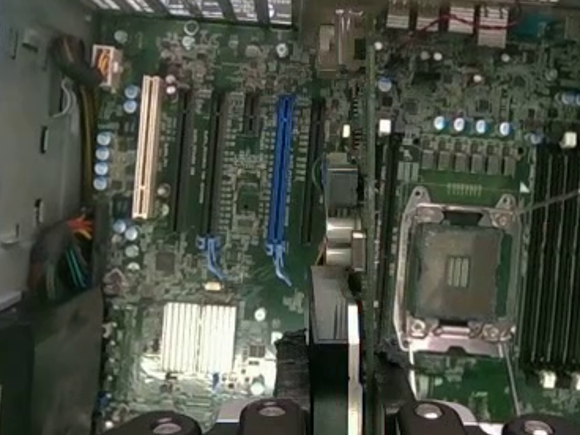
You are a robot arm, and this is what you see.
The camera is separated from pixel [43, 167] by 33 cm.
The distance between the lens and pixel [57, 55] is 32 cm.
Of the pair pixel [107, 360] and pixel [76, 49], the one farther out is pixel [107, 360].
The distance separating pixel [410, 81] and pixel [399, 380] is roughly 28 cm.
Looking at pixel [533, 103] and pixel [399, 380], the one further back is pixel [533, 103].
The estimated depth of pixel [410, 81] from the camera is 38 cm.
